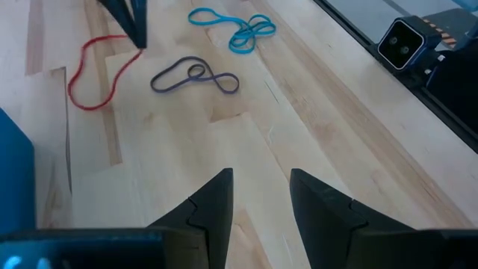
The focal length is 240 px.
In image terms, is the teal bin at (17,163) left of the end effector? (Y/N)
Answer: Y
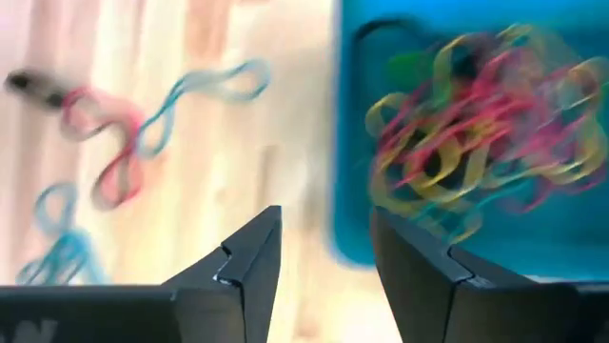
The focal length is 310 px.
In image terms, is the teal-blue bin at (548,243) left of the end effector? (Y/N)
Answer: N
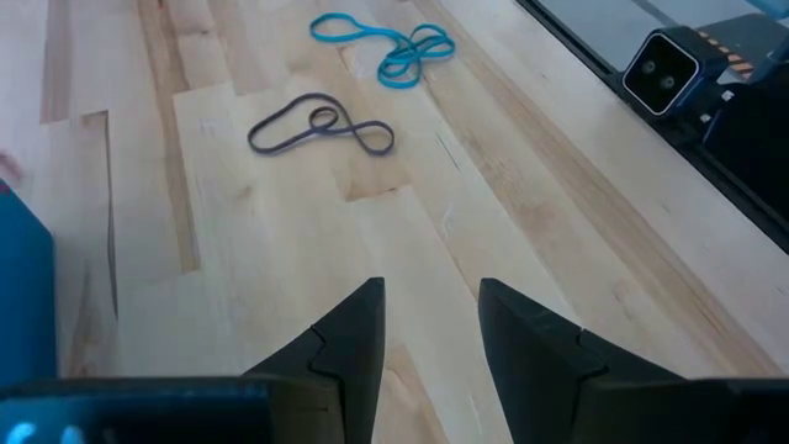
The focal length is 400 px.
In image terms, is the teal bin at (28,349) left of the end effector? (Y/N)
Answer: Y
